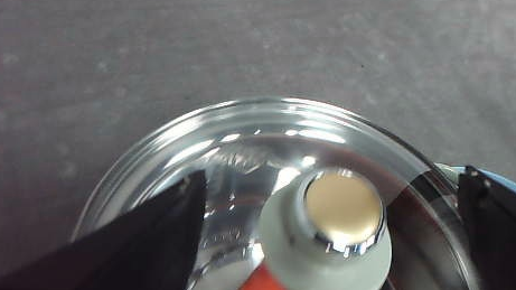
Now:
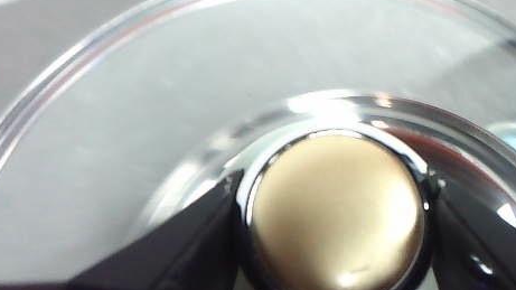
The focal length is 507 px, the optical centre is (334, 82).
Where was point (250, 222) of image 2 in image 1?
moved
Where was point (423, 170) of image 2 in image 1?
moved
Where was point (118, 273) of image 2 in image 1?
on the gripper
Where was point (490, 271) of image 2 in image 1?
on the gripper
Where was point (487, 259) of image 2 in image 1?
on the gripper
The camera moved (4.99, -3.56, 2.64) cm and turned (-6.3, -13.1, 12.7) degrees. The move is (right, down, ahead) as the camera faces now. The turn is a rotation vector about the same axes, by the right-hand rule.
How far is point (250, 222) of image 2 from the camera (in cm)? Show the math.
Match in image 1: it moved, so can't triangulate
Depth by eye ~ 10.4 cm
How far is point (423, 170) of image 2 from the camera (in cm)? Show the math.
Match in image 1: it moved, so can't triangulate
Depth by eye ~ 11.4 cm
